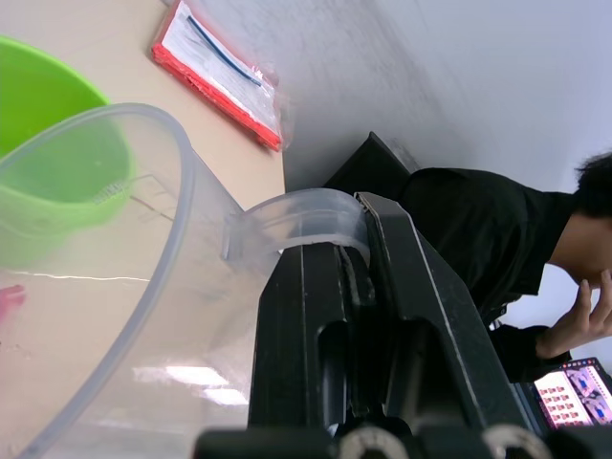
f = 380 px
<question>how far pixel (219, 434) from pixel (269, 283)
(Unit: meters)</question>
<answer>0.024</answer>
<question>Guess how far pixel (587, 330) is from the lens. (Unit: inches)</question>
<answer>29.0</answer>
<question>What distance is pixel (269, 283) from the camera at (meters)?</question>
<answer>0.066</answer>
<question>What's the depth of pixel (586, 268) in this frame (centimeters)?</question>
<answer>81.5</answer>
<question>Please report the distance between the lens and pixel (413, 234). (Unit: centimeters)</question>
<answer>7.3</answer>
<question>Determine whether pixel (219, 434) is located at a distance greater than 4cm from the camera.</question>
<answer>yes</answer>
